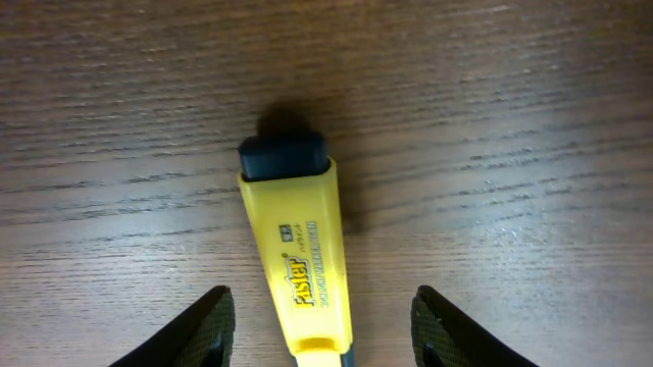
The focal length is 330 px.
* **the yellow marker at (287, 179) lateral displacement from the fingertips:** Left 8 millimetres.
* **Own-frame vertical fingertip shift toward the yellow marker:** Up.
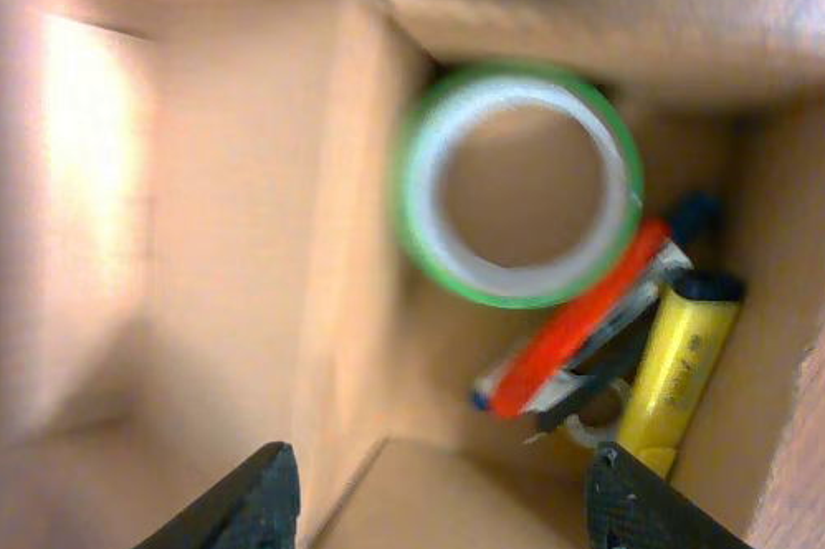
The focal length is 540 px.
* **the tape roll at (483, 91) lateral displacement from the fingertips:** Right 15 millimetres.
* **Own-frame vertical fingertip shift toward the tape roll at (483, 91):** Up.
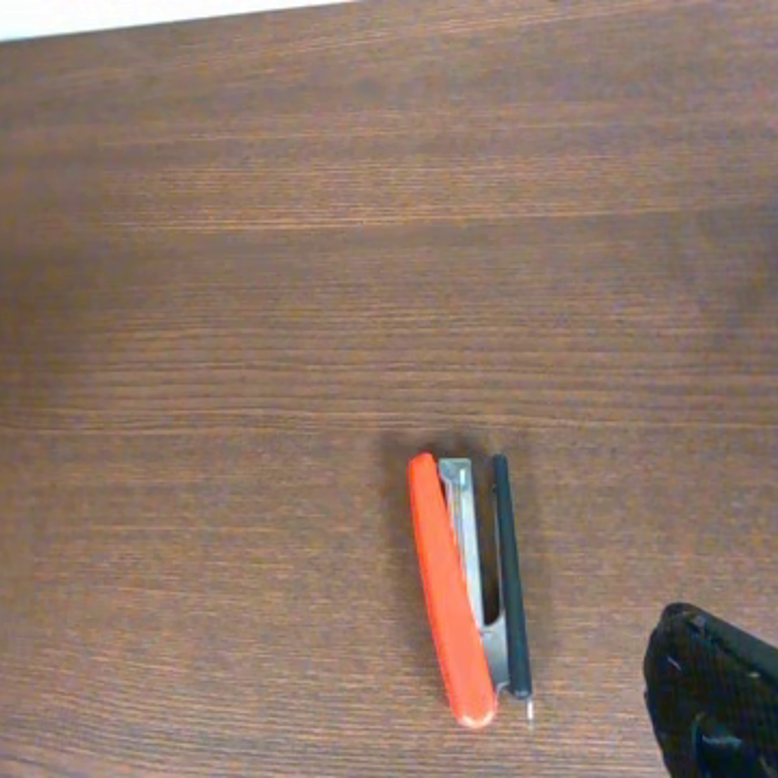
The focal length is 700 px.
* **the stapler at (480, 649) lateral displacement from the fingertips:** Right 64 millimetres.
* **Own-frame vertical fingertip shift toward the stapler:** Down.
